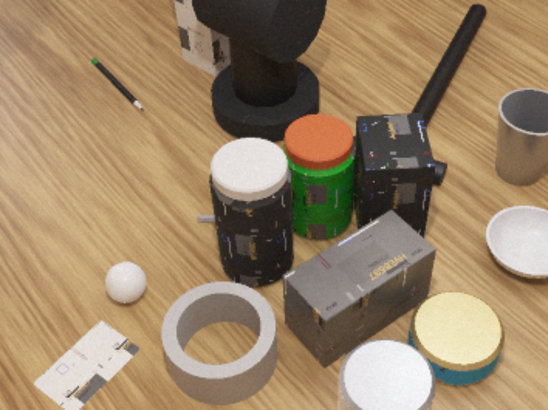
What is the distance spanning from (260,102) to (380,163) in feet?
0.747

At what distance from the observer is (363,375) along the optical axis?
603 mm

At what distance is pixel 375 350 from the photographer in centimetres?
61.7

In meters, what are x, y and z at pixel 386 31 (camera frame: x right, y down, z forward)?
(0.153, -0.236, 1.073)

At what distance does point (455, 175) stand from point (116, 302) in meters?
0.396

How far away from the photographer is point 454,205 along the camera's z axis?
2.820 ft

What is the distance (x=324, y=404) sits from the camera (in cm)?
70.8

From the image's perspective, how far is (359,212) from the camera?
0.810m

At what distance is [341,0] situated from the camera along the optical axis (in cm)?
112.6

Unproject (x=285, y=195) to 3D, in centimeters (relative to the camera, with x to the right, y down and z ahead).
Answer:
(1.1, -0.8, 71.7)

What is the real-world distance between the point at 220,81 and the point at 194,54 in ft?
0.279

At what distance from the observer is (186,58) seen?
104.0 centimetres

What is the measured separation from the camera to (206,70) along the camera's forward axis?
40.37 inches

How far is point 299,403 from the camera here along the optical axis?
71.0cm

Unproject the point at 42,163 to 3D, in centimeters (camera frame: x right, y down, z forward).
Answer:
(-26.9, -4.9, 92.8)
